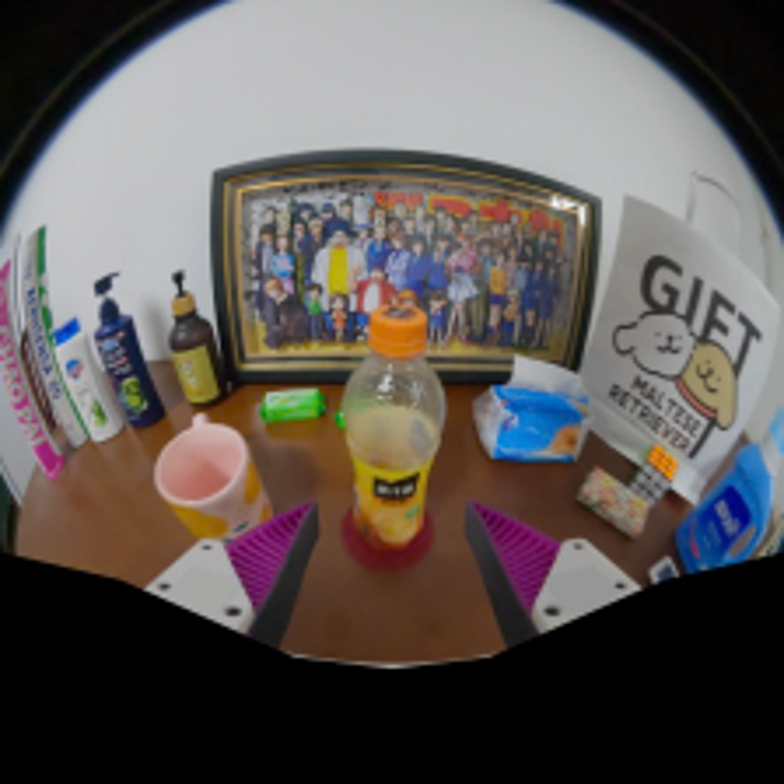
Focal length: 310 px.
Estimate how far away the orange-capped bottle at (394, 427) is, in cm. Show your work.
Actual size: about 5.2 cm
Endpoints: (348, 427), (439, 427)
Apparent size = 439 - 348 = 91 px
Depth = focal length * actual size / apparent size = 310 * 5.2 / 91 = 17.7 cm
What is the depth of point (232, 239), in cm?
36.3
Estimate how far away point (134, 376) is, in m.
0.319
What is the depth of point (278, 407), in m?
0.396
